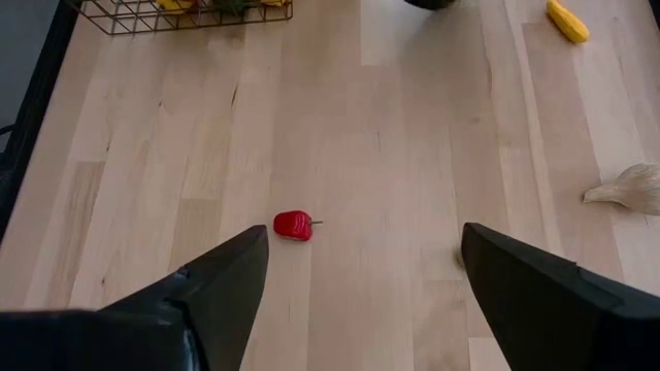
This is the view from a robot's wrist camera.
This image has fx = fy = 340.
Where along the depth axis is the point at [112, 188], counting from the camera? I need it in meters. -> 0.366
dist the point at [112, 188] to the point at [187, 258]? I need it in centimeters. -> 12.1
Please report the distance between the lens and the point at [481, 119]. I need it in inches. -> 14.2
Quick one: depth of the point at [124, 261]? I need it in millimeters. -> 340
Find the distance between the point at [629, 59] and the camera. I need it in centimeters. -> 37.2
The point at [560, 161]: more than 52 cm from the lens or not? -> Nope.
